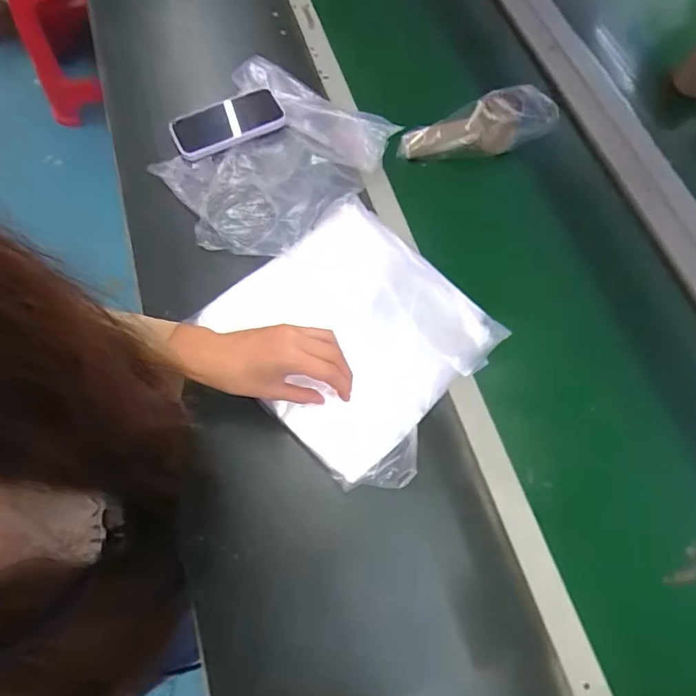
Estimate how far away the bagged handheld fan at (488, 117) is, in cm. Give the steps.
Opposite edges: (409, 160), (547, 95)
Physical span ~ 20.3 cm
Span in pixels = sqrt((547 - 409)**2 + (160 - 95)**2) = 153 px
Focal length ~ 480 px
Depth = focal length * physical span / span in pixels = 480 * 20.3 / 153 = 63.7 cm
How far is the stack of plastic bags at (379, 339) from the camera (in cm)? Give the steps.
Opposite edges: (216, 298), (386, 467)
Physical span ~ 26.1 cm
Span in pixels = sqrt((386 - 216)**2 + (467 - 298)**2) = 240 px
Depth = focal length * physical span / span in pixels = 480 * 26.1 / 240 = 52.2 cm
